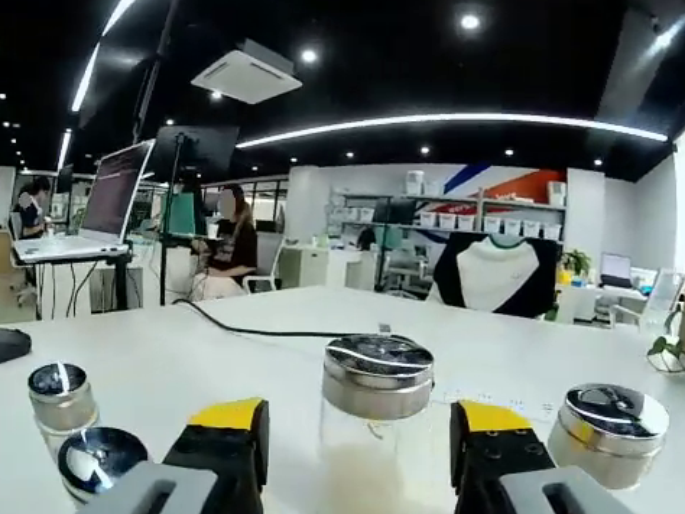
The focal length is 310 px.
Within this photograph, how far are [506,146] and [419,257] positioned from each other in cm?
241.7

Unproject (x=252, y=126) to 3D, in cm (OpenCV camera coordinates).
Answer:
(-154.2, -220.9, 467.2)

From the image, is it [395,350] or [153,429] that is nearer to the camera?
[395,350]

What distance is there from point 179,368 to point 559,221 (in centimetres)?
497.6

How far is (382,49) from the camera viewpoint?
2.636 metres

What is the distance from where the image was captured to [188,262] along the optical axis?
1.976 metres

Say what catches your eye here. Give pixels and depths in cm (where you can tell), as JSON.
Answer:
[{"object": "glass seasoning bottle", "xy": [370, 433]}, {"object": "black mouse", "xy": [5, 344]}, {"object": "monitor", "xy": [117, 188], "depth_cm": 56.0}]

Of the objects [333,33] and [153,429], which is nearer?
[153,429]

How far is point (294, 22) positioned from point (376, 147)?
3.293 metres

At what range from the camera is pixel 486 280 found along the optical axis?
94.1 centimetres

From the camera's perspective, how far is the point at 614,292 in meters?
1.647

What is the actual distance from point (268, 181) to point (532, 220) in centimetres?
478.7

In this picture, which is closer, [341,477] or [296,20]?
[341,477]

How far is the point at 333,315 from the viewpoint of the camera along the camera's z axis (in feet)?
2.253

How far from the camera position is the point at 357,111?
4.147m

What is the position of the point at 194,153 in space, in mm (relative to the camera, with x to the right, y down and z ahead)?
(-924, -643, 1662)

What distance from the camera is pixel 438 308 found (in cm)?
86.6

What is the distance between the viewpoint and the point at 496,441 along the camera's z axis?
0.069 m
